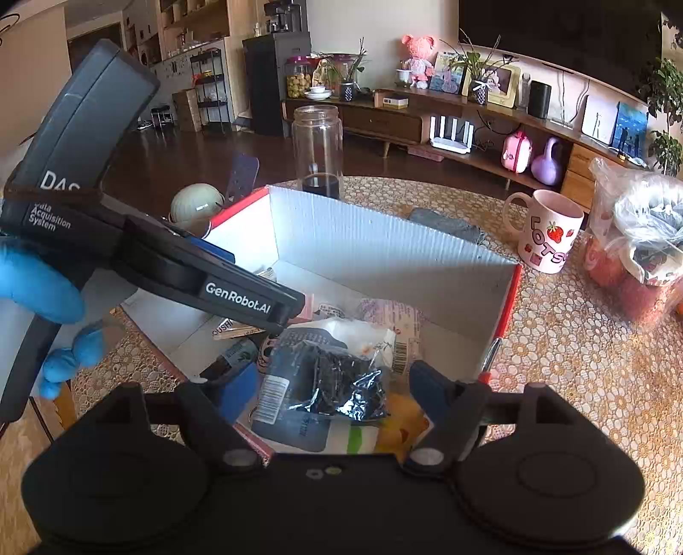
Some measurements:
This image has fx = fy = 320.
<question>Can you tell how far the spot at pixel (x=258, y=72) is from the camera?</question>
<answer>~204.9 cm</answer>
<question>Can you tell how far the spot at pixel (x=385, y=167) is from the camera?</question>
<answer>~178.1 cm</answer>
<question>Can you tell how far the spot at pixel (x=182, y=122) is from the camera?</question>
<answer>~293.0 cm</answer>
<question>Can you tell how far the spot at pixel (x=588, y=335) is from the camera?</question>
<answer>~29.6 cm</answer>
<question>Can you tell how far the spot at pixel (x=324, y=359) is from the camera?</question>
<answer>~19.2 cm</answer>
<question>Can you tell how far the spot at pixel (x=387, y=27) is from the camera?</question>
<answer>~154.8 cm</answer>
